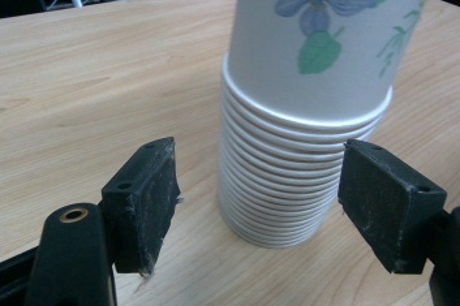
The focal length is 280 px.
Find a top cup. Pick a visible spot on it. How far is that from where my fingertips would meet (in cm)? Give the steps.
Where the fingertips would meet: pixel (257, 169), depth ≈ 11.4 cm
Top cup: pixel (318, 46), depth ≈ 8.2 cm
Ahead = object depth − fingertip depth = 8.2 − 11.4 = -3.2 cm
Right of the fingertips ≈ 1.5 cm
Down from the fingertips ≈ -3.8 cm
Distance = √(ahead² + right² + down²) = √((-3.2)² + 1.5² + (-3.8)²) = 5.2 cm
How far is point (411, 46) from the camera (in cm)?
36.4
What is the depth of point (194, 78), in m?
0.288
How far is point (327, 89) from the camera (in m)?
0.091
